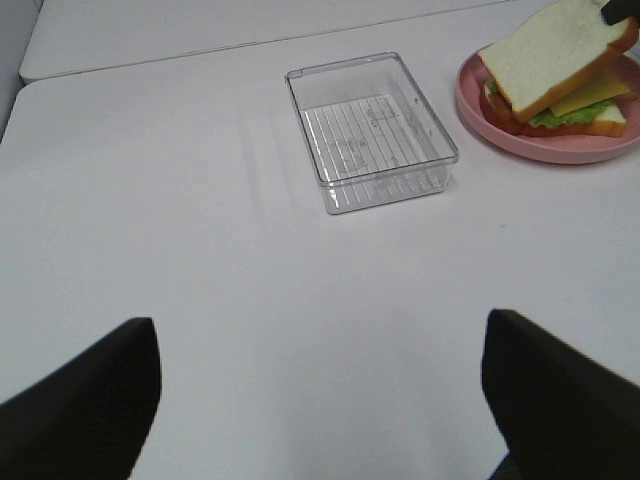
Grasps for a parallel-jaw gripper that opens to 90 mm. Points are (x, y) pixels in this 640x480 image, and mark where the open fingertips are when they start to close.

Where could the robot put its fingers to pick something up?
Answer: [[395, 123], [442, 114]]

